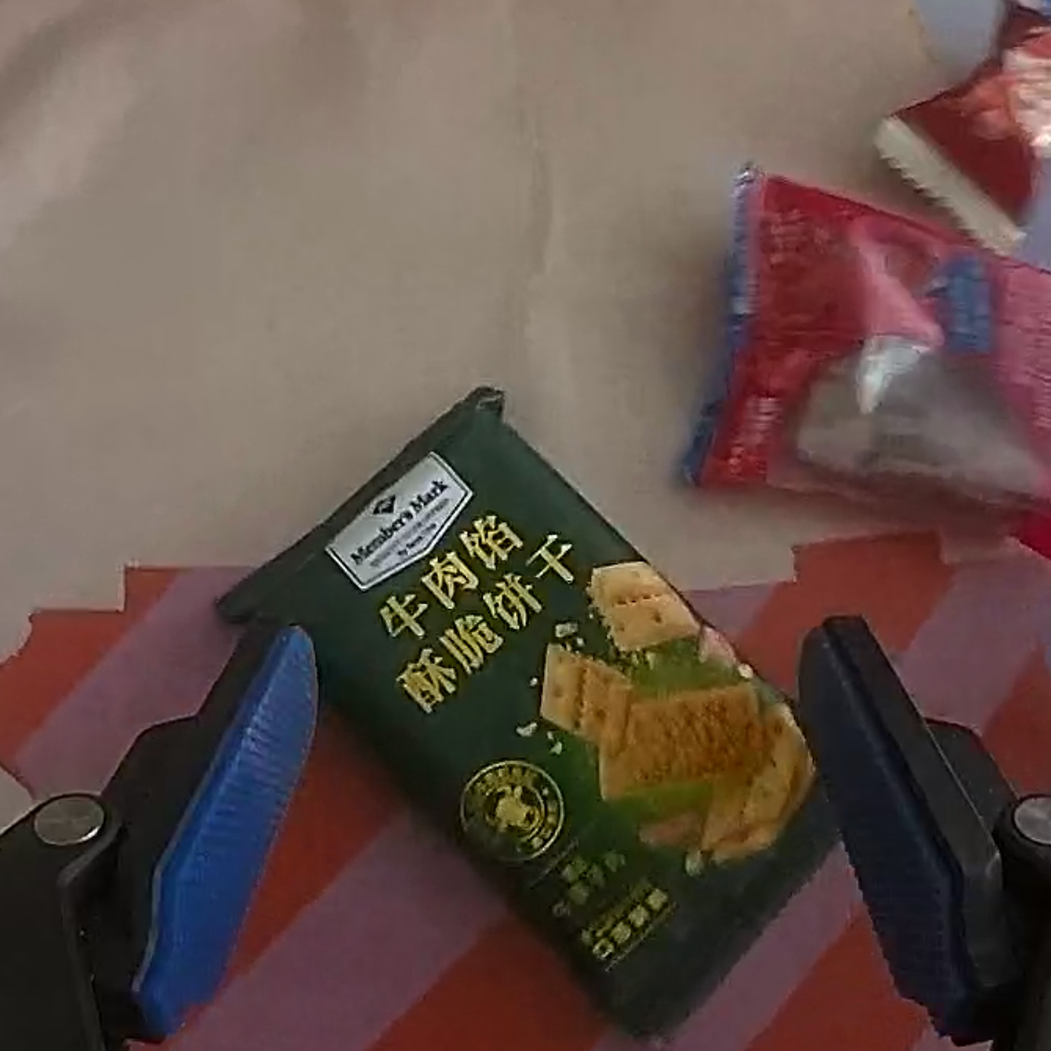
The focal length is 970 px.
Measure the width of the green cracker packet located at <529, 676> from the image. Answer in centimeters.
It measures about 4.5 centimeters.
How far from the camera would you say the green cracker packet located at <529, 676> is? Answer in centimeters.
12.5 centimeters, roughly.
